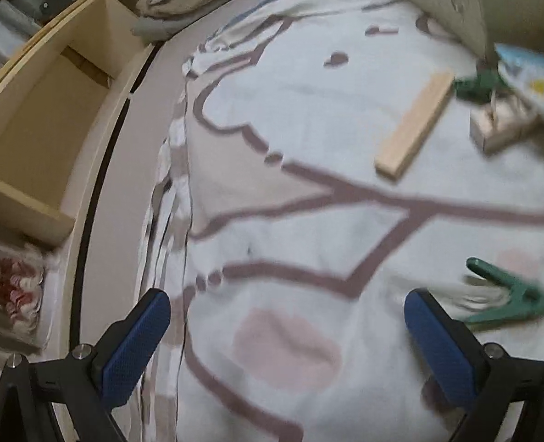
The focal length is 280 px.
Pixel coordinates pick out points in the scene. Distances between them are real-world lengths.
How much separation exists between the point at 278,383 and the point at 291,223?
0.097 metres

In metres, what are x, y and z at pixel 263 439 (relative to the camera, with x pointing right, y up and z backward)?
(-0.006, -0.120, -0.120)

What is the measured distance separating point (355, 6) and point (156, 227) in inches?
13.23

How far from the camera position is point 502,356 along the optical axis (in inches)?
2.13

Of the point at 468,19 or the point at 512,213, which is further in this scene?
the point at 468,19

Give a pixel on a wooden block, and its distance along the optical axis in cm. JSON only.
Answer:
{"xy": [416, 125], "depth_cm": 15.7}

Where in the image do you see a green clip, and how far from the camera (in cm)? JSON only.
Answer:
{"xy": [512, 301], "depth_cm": 9.0}

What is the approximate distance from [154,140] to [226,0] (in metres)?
0.503

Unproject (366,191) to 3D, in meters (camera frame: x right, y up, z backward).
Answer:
(0.058, 0.018, -0.167)

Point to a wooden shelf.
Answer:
(26,135)

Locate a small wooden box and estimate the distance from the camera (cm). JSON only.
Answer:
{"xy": [503, 125], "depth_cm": 11.3}

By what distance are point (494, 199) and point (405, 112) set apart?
89 mm

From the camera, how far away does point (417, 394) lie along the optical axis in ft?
0.329

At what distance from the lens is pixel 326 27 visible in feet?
0.873

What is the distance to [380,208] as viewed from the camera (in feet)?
0.516

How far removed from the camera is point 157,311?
10.1 cm

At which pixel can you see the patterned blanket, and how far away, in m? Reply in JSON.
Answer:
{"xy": [287, 218], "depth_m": 0.182}

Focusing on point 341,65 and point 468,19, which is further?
point 341,65

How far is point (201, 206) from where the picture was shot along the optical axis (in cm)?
22.2

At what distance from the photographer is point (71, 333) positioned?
0.314 meters

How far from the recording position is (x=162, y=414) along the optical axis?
15.2 cm

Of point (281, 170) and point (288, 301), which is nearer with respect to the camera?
point (288, 301)
